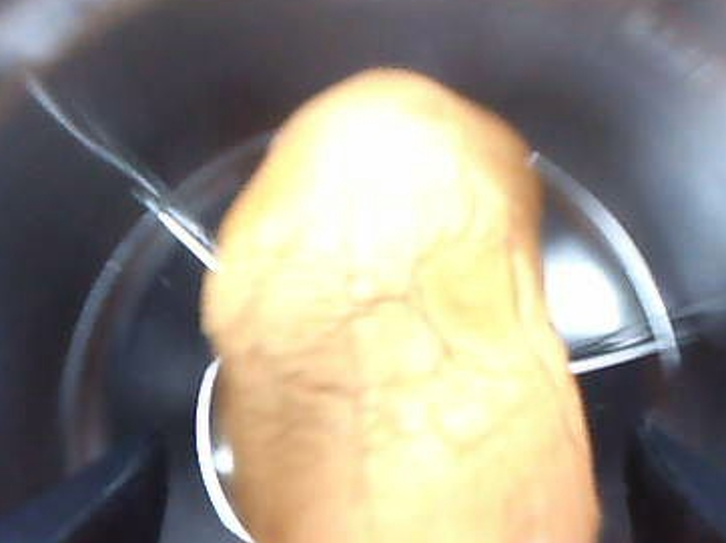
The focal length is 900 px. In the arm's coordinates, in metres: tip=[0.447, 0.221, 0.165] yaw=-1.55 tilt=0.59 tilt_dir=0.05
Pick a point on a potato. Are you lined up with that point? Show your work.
Potato: at (410, 491)
Going straight down, the gripper lands at: (402, 456)
Offset right in the image ≈ 0.001 m
Offset up in the image ≈ -0.004 m
Image right, in the arm's axes = (cos(yaw), sin(yaw)) = (cos(-1.55), sin(-1.55)) = (0.021, -1.000)
Image up, in the arm's axes = (-sin(yaw), cos(yaw)) = (1.000, 0.021)
Move = offset right * image right + offset up * image up = 0.001 * (0.021, -1.000) + (-0.004) * (1.000, 0.021) = (-0.004, -0.001) m
New position = tip + move = (0.447, 0.221) + (-0.004, -0.001) = (0.443, 0.220) m
Distance to move = sqrt((-0.004)^2 + (-0.001)^2) = 0.004 m
Lined up (within 0.02 m)? 0.004 < 0.02, so yes
